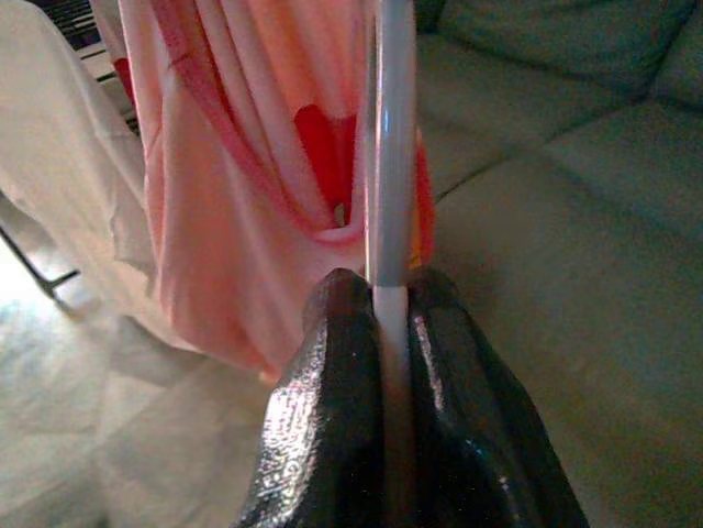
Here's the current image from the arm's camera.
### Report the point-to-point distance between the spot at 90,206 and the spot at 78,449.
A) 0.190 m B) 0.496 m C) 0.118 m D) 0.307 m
B

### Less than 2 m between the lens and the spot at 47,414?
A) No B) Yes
B

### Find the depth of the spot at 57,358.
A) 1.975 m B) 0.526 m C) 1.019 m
C

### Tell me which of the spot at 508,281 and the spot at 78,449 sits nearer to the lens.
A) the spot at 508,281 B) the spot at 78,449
A

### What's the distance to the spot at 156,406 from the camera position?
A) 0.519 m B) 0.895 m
B

